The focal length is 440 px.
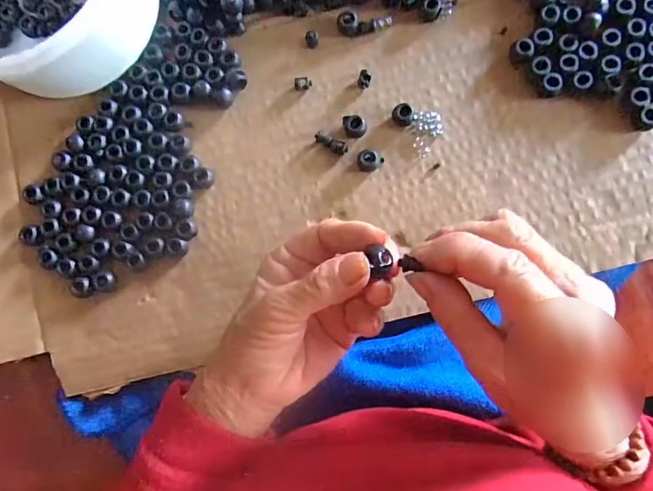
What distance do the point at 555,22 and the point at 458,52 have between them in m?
0.062

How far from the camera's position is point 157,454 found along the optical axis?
24.8 cm

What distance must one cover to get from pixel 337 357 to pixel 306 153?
0.144 metres

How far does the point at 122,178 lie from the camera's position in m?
0.316

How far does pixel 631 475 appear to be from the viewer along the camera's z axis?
0.212 m

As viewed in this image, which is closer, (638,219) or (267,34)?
(638,219)

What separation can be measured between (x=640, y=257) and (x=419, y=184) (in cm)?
15.0

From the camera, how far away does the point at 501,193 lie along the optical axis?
29.7cm

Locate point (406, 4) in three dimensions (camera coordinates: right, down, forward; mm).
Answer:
(56, -169, 310)

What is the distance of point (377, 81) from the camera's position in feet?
1.027

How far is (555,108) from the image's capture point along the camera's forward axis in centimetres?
29.5

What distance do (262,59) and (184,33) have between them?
0.059 meters

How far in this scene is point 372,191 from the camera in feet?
1.008

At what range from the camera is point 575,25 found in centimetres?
28.8

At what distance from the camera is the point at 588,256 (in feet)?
0.945

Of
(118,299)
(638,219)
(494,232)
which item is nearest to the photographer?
(494,232)

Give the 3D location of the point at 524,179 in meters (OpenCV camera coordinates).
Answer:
(0.133, -0.045, 0.296)

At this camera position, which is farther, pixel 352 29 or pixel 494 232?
pixel 352 29

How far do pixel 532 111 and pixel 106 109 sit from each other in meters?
0.302

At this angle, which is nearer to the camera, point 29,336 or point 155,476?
point 155,476

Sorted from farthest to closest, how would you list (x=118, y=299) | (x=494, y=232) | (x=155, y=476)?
(x=118, y=299), (x=155, y=476), (x=494, y=232)

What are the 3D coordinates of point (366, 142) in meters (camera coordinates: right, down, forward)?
(0.028, -0.072, 0.308)

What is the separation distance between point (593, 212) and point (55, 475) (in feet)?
1.826
